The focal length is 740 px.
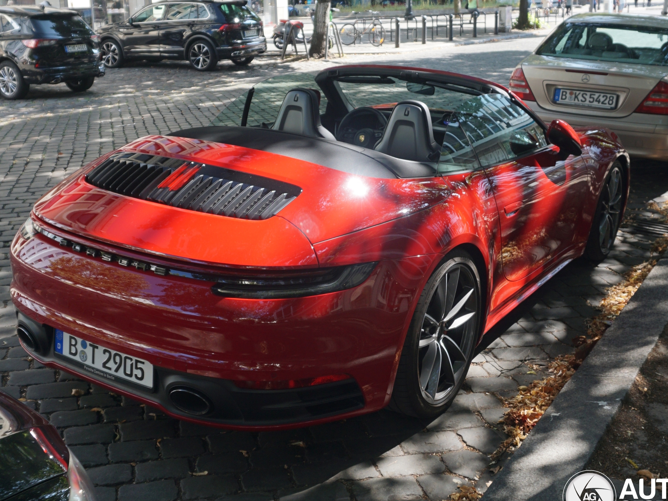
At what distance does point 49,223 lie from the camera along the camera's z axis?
316cm

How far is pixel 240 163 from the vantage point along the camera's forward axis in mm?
3255

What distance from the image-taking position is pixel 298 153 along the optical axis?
336 centimetres

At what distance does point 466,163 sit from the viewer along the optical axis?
11.9 ft

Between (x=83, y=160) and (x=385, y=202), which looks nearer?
(x=385, y=202)

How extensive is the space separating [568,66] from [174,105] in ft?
24.4

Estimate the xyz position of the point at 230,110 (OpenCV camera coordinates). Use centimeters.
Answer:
(-69, -94, 493)

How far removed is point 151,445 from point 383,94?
2.41 m

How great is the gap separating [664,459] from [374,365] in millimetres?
1308

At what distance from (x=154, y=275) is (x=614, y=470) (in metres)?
1.99

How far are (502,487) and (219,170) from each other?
1734 millimetres

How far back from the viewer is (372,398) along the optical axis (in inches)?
116

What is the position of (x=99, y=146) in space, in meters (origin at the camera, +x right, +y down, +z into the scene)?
(-3.04, -1.35, 9.55)

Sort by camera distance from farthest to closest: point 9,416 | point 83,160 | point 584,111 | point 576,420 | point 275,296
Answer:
point 83,160 → point 584,111 → point 576,420 → point 275,296 → point 9,416

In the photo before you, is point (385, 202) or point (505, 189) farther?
point (505, 189)

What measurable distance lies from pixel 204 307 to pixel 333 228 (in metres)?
0.58

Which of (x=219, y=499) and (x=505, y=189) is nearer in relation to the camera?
(x=219, y=499)

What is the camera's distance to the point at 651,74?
23.3 ft

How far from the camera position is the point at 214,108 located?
12.4 metres

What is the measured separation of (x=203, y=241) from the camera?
108 inches

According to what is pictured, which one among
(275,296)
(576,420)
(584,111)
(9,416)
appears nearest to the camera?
(9,416)

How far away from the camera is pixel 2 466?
1.84m

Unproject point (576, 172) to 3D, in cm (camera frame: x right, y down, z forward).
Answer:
(153, -49, 466)
